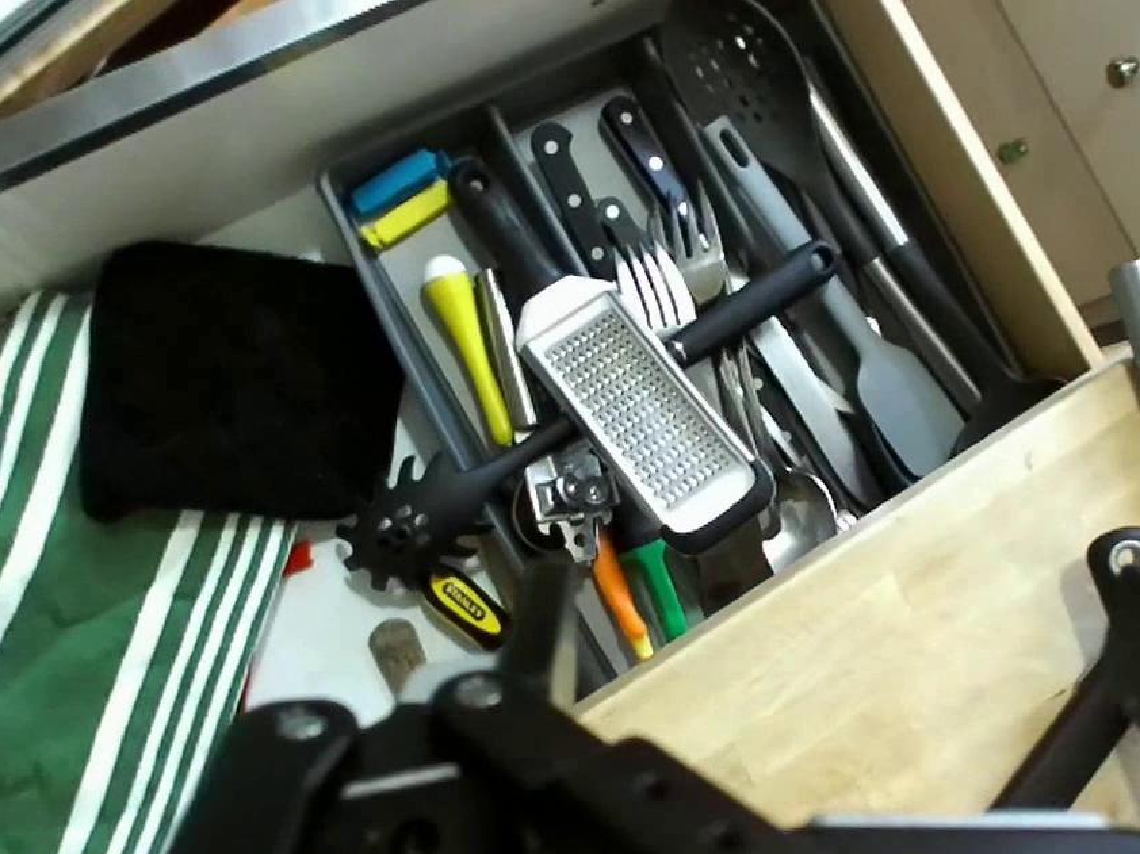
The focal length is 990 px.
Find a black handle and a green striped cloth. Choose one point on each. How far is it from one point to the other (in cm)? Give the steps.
Black handle: pixel (477, 191), depth ≈ 57.1 cm
Green striped cloth: pixel (26, 715), depth ≈ 48.3 cm
Gap across the image ≈ 34.8 cm
Depth gap = 57.1 − 48.3 = 8.8 cm
Total distance = √(gap across the image² + depth gap²) = √(34.8² + 8.8²) = 35.9 cm
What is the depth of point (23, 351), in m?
0.489
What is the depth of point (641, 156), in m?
0.611
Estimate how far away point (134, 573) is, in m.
0.512
